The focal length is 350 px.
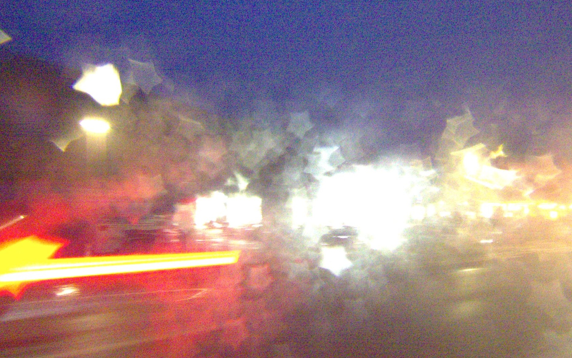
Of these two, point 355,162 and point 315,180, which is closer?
point 355,162

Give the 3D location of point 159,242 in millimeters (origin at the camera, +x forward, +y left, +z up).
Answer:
(2677, 962, -461)

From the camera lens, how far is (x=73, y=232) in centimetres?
274

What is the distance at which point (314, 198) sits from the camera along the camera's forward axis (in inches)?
1270

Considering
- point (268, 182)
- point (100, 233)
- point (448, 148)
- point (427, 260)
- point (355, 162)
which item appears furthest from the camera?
point (268, 182)

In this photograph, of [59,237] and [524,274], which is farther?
[524,274]

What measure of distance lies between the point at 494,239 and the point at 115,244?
10970 millimetres

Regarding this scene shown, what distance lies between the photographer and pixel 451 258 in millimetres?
7985

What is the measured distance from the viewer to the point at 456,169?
4565 cm

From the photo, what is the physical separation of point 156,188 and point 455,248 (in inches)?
310

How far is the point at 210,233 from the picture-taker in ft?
9.36

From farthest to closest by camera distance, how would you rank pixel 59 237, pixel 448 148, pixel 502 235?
pixel 448 148 > pixel 502 235 > pixel 59 237

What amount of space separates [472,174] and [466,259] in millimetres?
41681

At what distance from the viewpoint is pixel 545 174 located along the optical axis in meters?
55.4

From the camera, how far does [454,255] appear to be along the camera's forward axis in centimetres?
813

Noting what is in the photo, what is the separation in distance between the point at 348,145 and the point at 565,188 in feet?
226

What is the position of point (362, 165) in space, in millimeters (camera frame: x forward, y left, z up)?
(8389, -1823, 302)

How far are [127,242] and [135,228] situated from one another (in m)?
0.13

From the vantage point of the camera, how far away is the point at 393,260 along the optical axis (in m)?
7.34

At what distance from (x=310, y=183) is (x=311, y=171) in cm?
112

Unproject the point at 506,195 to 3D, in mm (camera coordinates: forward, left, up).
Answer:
(49032, -31274, -2193)

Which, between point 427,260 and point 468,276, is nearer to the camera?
point 468,276

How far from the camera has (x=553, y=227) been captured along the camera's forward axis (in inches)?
587
